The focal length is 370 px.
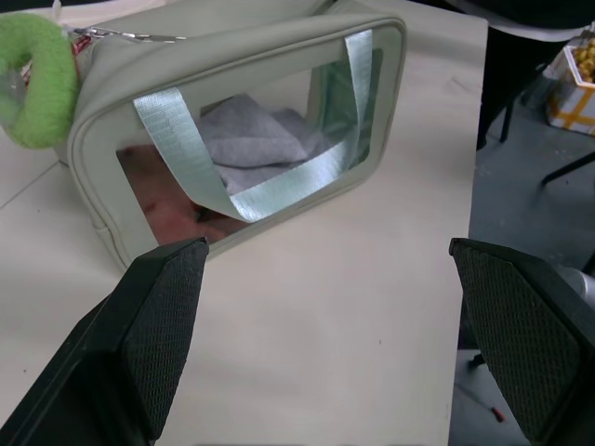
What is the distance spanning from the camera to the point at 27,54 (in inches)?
7.26

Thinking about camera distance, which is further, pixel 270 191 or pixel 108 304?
pixel 270 191

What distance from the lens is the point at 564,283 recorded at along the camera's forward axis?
0.07 meters

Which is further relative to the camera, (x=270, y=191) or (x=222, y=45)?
(x=270, y=191)

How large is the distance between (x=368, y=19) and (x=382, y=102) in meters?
0.07

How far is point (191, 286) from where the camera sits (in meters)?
0.09

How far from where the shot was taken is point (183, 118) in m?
0.20

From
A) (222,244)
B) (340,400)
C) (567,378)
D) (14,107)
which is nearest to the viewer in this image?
(567,378)

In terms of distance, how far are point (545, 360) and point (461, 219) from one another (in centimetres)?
29.7

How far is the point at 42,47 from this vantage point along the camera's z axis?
178 millimetres

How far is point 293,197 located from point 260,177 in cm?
3.3

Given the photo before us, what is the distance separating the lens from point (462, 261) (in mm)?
98

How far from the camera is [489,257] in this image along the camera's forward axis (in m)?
0.09

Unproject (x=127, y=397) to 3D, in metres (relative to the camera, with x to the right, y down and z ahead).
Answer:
(-0.029, 0.029, 0.062)

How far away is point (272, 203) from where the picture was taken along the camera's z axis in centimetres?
26.9

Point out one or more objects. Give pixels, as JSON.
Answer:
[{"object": "fuzzy ring", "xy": [37, 84]}]

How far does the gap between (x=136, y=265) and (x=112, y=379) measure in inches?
0.98

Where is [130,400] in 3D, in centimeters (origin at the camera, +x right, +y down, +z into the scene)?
(-2.9, 3.0, 6.2)
